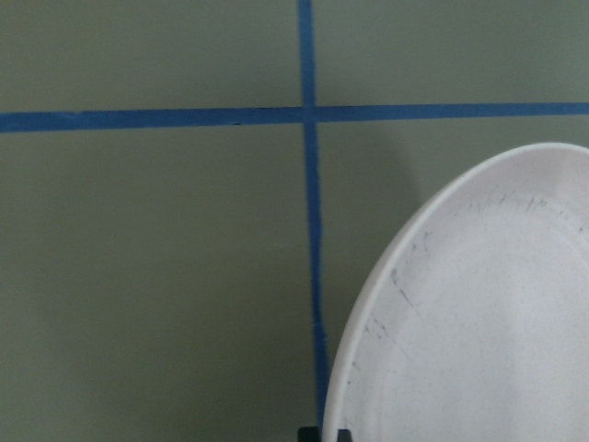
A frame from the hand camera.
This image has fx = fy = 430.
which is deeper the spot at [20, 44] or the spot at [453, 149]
the spot at [453, 149]
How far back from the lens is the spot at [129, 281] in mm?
236 millimetres
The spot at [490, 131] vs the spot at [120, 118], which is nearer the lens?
the spot at [120, 118]
